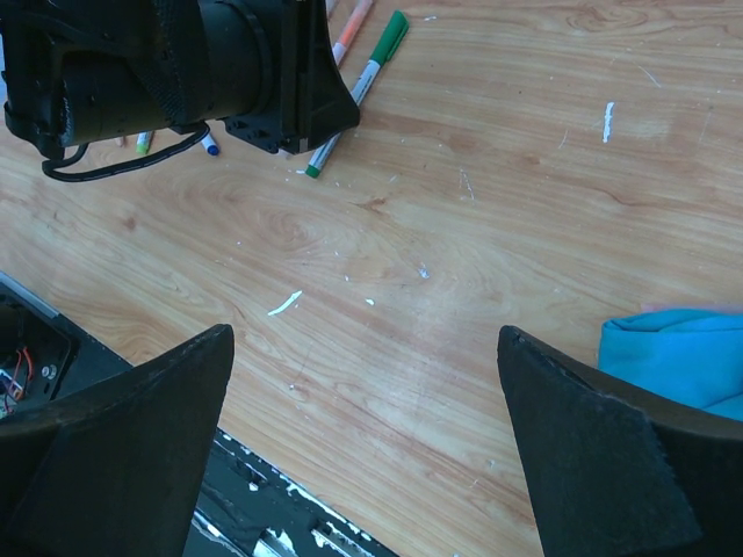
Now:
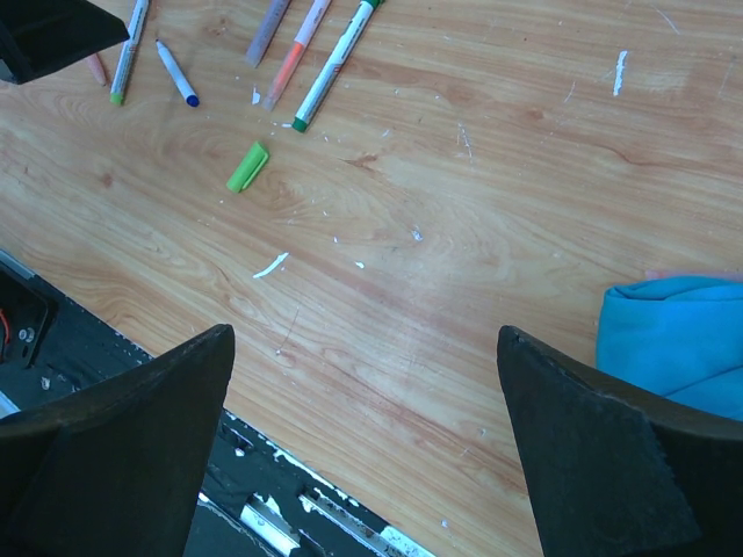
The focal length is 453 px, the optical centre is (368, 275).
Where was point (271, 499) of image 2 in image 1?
[284, 534]
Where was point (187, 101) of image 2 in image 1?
[208, 151]
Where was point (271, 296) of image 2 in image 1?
[285, 332]
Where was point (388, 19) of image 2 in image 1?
[394, 75]
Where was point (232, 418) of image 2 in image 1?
[247, 452]
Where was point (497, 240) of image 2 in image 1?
[500, 277]
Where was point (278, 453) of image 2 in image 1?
[291, 487]
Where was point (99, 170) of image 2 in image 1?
[123, 214]
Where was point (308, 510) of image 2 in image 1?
[320, 544]
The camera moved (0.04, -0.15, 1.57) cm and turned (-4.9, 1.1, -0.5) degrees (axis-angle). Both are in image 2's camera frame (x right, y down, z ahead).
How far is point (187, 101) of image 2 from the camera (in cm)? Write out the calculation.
In image 1: (208, 151)
Lens distortion: small
With the camera's turn undone = (208, 151) rotated by (4.9, -1.1, 0.5) degrees = (195, 106)
Parallax in x = 195 - 187 = 8 px, too small to triangulate
Depth: about 37.3 cm
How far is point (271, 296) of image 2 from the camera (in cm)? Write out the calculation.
In image 1: (285, 332)
Lens distortion: small
With the camera's turn undone = (285, 332) rotated by (4.9, -1.1, 0.5) degrees = (276, 292)
Parallax in x = 276 - 271 = 5 px, too small to triangulate
Depth: about 32.7 cm
